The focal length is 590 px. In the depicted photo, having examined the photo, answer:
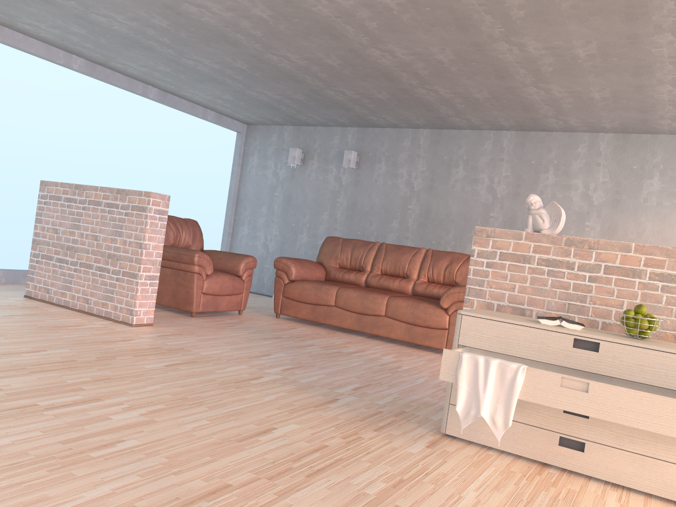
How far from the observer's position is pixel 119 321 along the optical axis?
462cm

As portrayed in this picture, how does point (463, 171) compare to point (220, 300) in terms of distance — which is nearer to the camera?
point (220, 300)

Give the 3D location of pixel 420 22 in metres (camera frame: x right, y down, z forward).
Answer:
(0.57, -1.61, 4.09)

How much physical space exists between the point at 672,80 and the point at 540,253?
2.47m

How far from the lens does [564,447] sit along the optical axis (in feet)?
8.36

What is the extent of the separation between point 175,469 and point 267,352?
2.29 metres

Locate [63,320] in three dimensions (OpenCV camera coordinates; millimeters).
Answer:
(-2065, 503, 4396)

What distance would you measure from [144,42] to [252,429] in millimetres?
4239

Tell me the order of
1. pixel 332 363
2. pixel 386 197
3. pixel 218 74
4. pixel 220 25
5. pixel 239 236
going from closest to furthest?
pixel 332 363, pixel 220 25, pixel 218 74, pixel 386 197, pixel 239 236

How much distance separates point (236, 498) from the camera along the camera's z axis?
6.07ft

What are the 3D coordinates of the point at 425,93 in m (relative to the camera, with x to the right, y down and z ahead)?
(0.87, -1.59, 5.81)

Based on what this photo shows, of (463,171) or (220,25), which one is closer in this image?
(220,25)

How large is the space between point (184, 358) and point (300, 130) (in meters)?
5.23

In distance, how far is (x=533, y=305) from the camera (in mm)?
3086

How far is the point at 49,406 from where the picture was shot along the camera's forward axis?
2450 mm

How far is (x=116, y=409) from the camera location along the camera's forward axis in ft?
8.32

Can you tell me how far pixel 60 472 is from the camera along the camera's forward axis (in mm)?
1856

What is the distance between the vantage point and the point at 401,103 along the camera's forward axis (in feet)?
20.7

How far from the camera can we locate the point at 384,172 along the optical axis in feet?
25.0

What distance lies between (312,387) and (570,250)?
5.30ft

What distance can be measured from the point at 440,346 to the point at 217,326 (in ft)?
6.57

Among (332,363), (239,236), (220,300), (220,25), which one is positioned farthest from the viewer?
(239,236)

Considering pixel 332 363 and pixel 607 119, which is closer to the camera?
pixel 332 363
